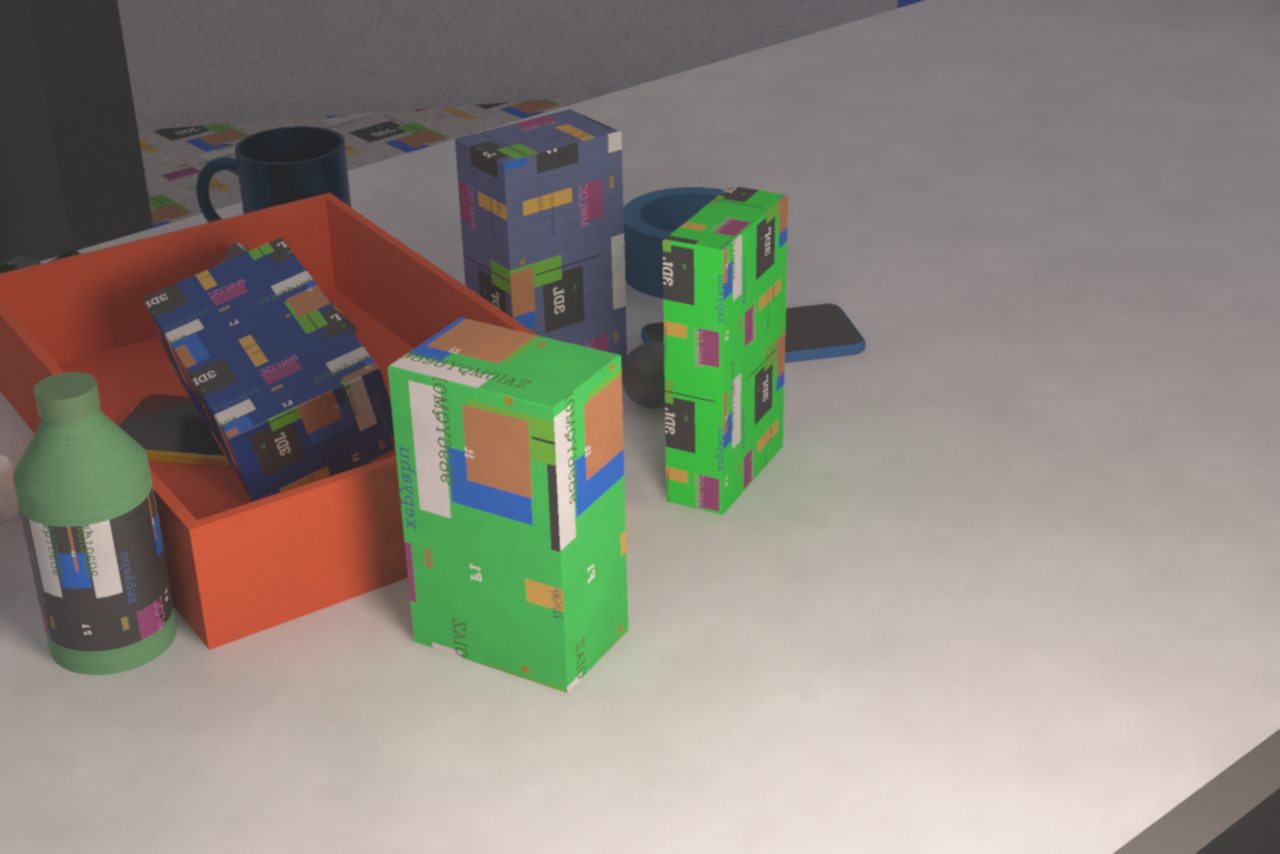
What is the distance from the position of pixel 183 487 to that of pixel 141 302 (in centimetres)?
21.9

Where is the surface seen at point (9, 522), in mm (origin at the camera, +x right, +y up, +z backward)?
(-373, -57, -1092)

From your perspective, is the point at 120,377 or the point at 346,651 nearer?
the point at 346,651

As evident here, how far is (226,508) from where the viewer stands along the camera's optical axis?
1.095 metres

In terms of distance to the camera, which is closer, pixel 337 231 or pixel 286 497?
pixel 286 497

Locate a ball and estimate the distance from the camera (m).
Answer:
[645, 375], 1.174 m

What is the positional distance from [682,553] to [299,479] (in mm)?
232

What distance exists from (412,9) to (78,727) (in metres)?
3.403

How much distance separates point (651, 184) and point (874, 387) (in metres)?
0.399

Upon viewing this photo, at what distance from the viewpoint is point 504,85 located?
4257 millimetres

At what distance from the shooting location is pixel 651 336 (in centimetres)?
127.4

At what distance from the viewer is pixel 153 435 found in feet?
3.801

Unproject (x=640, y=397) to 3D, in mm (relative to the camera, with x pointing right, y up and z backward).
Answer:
(0, 19, -1181)

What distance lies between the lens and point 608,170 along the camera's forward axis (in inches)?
46.72

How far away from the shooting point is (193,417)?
1178mm

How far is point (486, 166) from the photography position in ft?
3.783

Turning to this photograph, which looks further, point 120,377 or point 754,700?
point 120,377

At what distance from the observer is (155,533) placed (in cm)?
95.0
